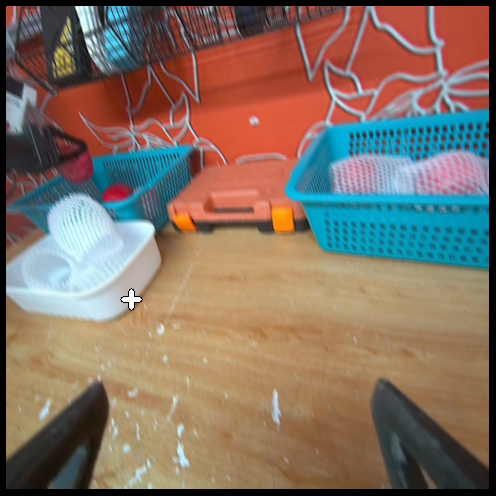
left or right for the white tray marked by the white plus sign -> left
